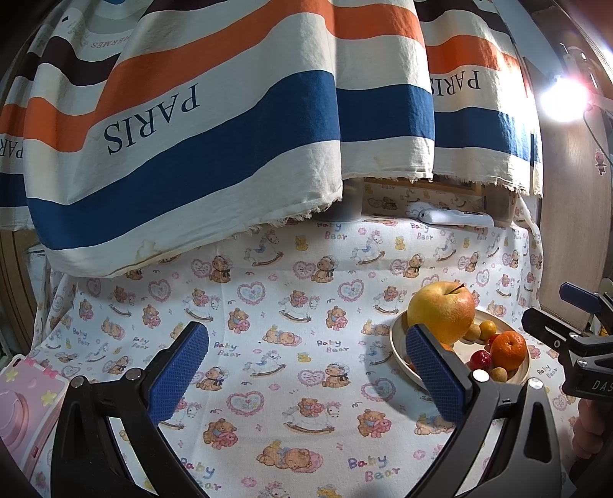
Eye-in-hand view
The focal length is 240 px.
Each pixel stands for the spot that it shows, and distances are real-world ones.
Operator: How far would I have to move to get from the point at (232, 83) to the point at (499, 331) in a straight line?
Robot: Around 45 cm.
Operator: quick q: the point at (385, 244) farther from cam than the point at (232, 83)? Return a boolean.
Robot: True
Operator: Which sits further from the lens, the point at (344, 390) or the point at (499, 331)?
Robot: The point at (499, 331).
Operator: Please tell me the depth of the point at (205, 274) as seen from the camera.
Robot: Around 28 cm.
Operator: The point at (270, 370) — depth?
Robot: Around 23 cm.
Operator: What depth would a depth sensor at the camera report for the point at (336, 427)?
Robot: Around 16 cm.
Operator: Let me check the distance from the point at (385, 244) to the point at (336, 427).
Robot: Around 22 cm.
